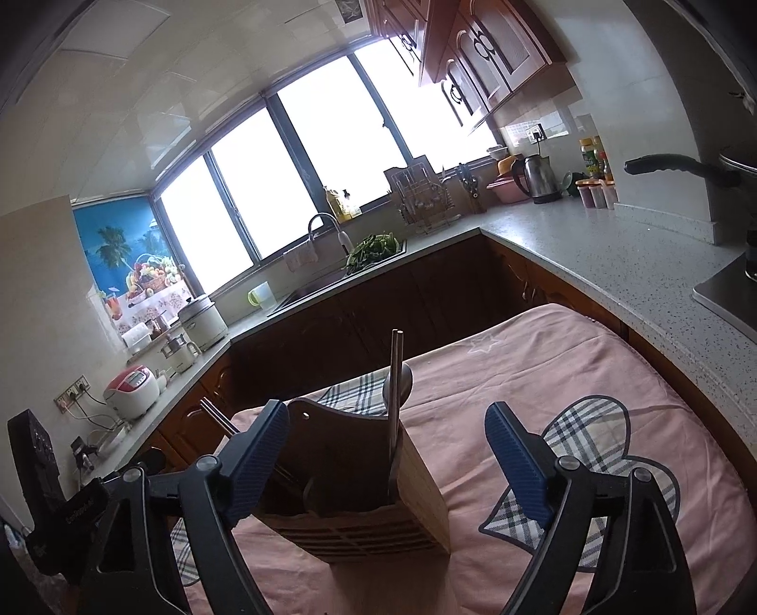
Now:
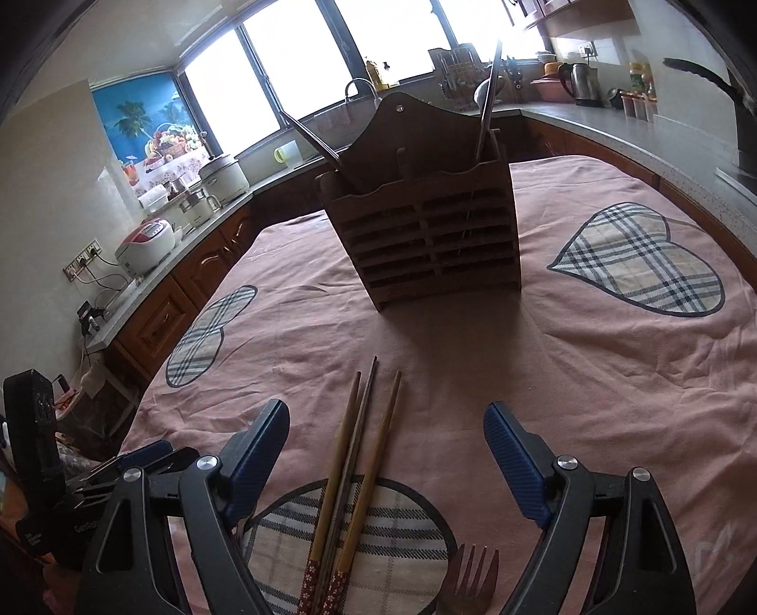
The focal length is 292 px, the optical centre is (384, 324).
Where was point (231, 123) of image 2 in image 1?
[207, 256]
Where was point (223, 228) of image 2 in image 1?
[204, 380]
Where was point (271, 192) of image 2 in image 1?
[247, 341]
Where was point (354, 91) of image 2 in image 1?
[318, 223]
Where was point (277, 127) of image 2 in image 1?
[250, 263]
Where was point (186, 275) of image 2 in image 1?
[172, 430]
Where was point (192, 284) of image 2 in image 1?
[179, 438]
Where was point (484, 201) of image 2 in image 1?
[393, 527]
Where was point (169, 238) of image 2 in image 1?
[153, 388]
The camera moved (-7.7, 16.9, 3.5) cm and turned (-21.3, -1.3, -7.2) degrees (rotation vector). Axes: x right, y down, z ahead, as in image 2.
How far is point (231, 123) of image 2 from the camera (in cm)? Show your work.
Match in image 1: (207, 256)
Lens distortion: too large to triangulate
Depth by eye ≈ 170.0 cm
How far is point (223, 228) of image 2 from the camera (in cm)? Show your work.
Match in image 1: (204, 380)
Lens distortion: too large to triangulate
Depth by eye ≈ 119.8 cm
